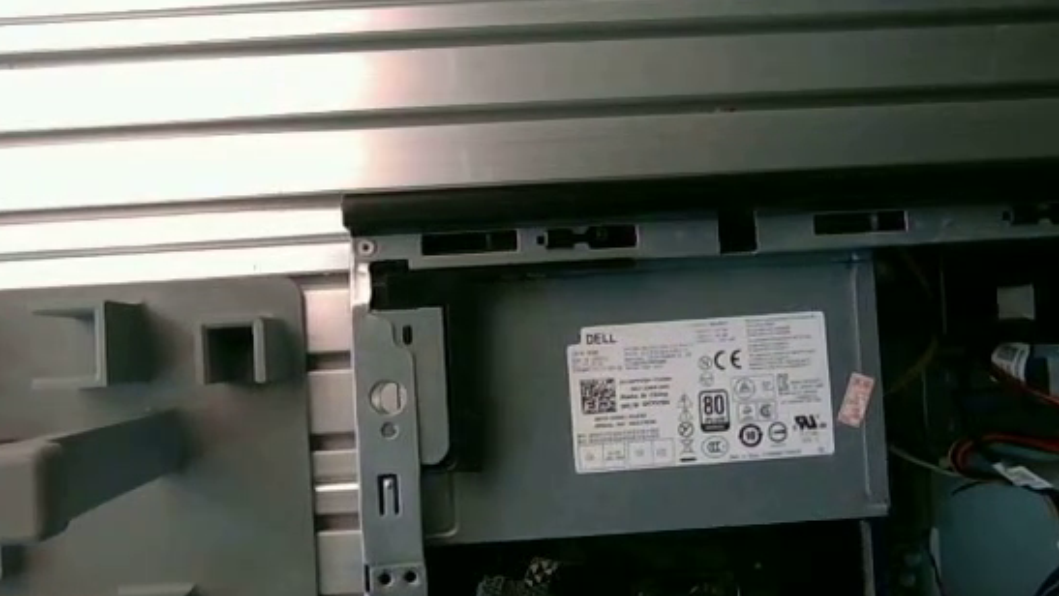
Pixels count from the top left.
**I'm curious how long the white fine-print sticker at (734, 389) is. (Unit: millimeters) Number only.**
76

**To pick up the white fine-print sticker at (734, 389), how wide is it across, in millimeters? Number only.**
43

